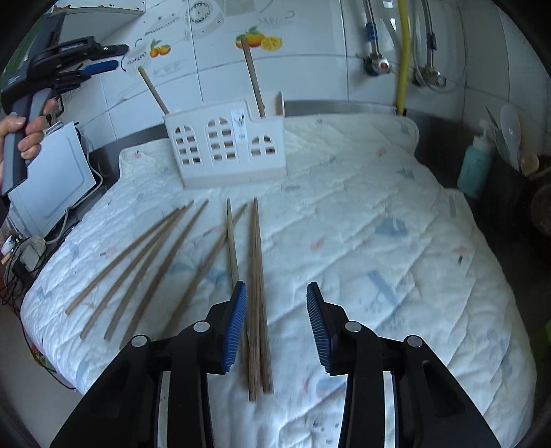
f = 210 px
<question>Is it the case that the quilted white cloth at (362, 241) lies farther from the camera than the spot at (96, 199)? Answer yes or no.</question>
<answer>no</answer>
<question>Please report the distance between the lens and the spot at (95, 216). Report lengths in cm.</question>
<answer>34.2 centimetres</answer>
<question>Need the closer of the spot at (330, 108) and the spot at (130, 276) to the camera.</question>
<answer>the spot at (130, 276)</answer>
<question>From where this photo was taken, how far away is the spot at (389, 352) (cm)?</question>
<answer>6.5 centimetres</answer>
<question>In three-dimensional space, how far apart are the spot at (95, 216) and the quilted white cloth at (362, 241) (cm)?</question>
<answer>50.7 centimetres</answer>
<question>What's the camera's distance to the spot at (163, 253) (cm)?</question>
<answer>23.6 centimetres</answer>
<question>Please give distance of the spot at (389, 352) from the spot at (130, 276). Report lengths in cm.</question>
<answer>26.5 centimetres</answer>
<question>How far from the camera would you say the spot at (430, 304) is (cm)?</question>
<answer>14.7 centimetres</answer>
